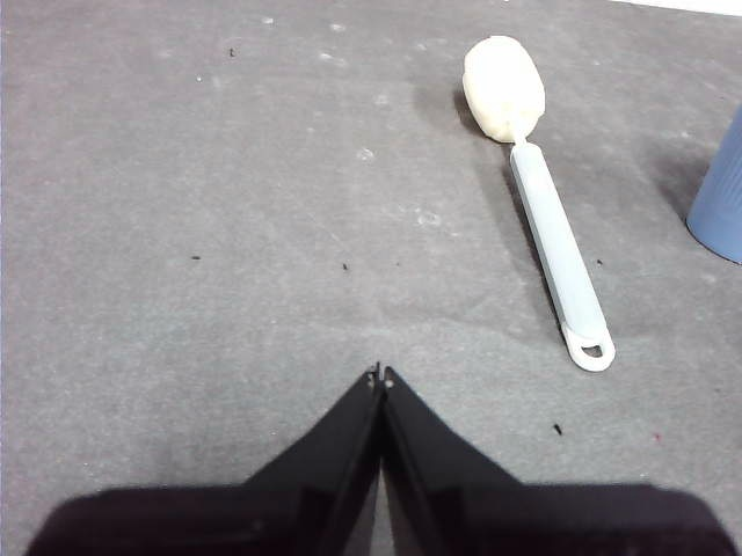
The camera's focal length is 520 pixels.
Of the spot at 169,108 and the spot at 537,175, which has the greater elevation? The spot at 537,175.
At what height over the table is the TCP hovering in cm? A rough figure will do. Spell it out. Seven centimetres.
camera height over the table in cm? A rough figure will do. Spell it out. Eighteen centimetres.
